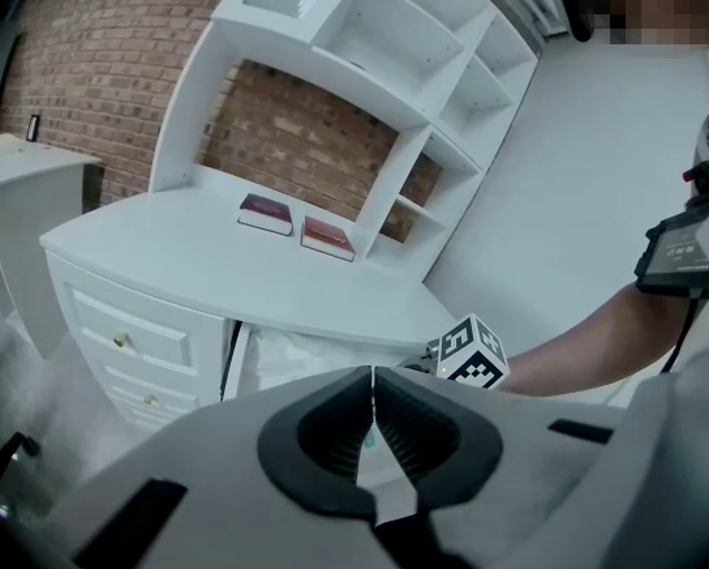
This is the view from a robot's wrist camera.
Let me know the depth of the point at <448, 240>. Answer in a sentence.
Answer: It's 110.0 cm away.
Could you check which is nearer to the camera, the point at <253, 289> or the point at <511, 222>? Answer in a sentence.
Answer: The point at <253, 289> is closer.
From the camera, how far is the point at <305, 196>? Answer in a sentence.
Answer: It's 79.4 cm away.
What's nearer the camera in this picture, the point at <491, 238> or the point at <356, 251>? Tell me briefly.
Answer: Looks like the point at <356, 251>.
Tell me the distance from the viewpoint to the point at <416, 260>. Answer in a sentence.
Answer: I'd estimate 81.0 cm.
